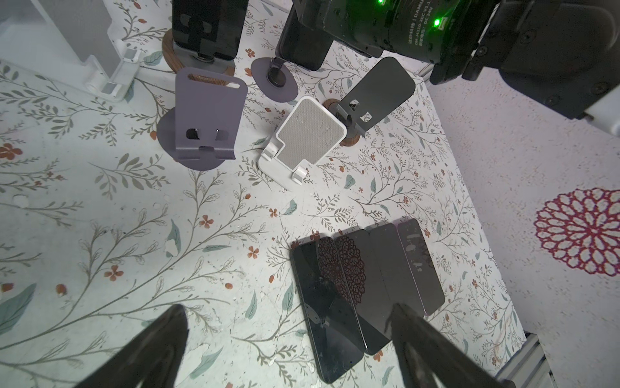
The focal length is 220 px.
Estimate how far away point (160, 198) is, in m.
0.23
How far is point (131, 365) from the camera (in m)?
0.06
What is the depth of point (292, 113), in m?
0.25
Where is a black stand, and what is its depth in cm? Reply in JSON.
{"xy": [376, 94], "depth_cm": 32.8}
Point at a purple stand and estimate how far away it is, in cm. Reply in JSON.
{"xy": [208, 118], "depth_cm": 20.5}
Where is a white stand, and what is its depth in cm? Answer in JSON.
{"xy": [308, 141], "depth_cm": 26.8}
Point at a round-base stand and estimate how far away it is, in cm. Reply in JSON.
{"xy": [275, 82], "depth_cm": 35.4}
